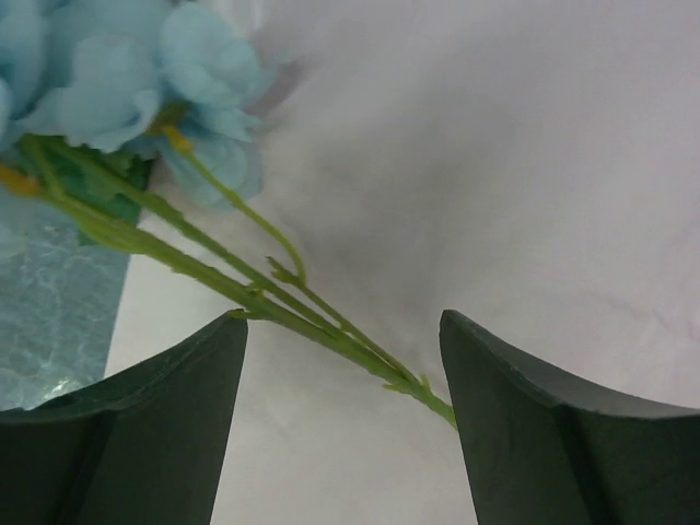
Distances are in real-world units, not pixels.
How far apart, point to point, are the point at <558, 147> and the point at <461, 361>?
Approximately 10.3 cm.
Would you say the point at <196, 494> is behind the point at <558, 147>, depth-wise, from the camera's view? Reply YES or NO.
NO
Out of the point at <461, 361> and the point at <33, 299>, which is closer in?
Looks like the point at <461, 361>.
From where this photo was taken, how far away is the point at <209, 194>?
Approximately 14.0 cm.
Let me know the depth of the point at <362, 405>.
19.7 cm.
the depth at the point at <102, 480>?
Estimated at 6.4 cm.
